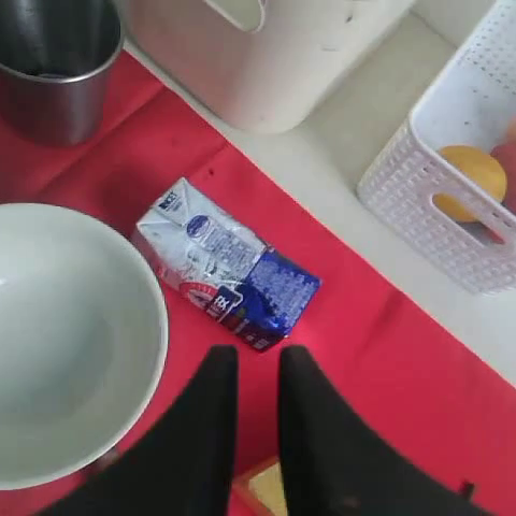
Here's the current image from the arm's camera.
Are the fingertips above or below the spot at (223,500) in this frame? above
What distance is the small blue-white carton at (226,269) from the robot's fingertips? around 16.8 centimeters
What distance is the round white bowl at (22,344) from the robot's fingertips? around 20.5 centimeters
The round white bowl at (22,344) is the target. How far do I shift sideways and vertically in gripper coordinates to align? left: 12.3 centimeters, down: 7.8 centimeters
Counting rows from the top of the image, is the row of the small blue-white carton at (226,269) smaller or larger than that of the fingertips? smaller
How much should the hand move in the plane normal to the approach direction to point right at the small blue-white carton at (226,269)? left: 1.6 centimeters, down: 4.3 centimeters
